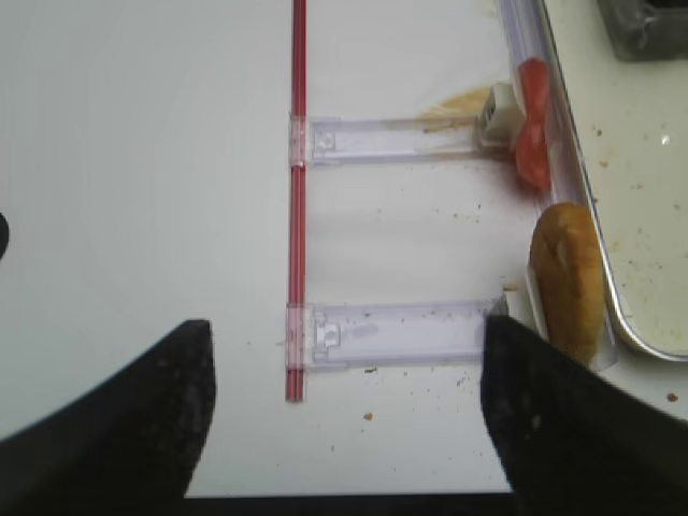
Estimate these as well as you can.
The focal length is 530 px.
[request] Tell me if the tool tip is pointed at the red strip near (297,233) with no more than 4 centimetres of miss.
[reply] No
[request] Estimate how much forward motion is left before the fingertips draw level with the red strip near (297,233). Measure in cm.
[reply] 22.4 centimetres
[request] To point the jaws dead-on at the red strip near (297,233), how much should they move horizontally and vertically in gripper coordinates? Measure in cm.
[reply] 3.1 centimetres to the left; 5.8 centimetres down
